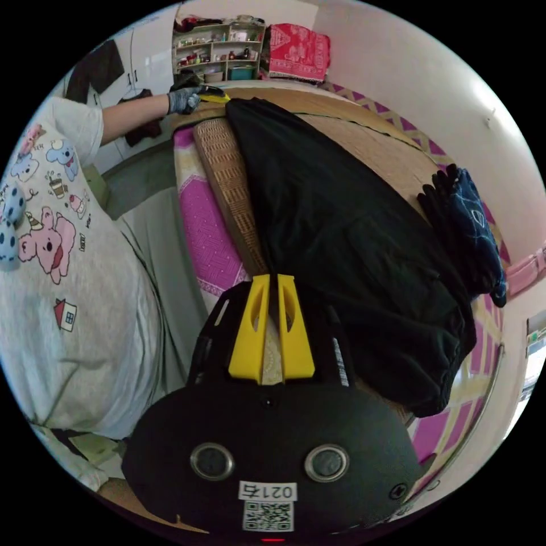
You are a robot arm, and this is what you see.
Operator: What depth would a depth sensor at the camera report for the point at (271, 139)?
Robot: 33.2 cm
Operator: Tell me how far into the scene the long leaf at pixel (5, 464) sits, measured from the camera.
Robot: Not found
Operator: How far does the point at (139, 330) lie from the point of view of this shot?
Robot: 21.7 cm
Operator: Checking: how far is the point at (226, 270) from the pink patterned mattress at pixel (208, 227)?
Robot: 8.4 cm
